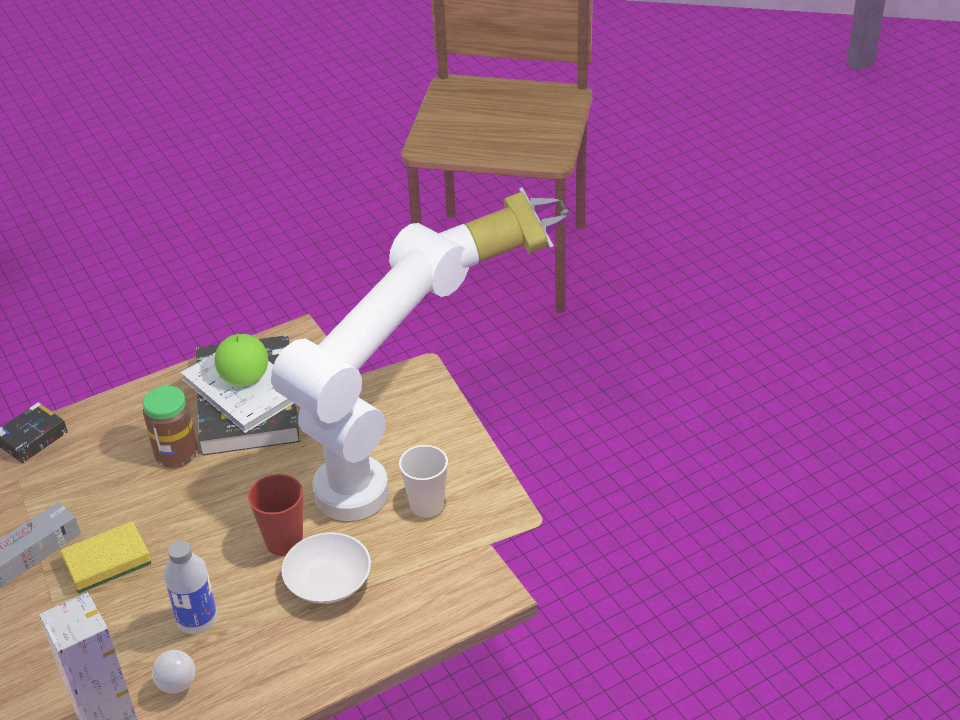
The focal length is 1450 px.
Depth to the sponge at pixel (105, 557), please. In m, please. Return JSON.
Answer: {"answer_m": 2.09}
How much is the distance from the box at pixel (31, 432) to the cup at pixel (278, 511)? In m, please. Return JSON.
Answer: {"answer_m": 0.45}
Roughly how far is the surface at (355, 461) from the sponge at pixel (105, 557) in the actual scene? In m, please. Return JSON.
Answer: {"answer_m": 0.39}
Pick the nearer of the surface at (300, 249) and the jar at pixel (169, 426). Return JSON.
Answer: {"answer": "jar at pixel (169, 426)"}
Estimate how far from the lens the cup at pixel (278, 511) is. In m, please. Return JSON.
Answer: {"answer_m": 2.13}
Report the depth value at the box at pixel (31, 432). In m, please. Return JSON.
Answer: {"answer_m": 2.29}
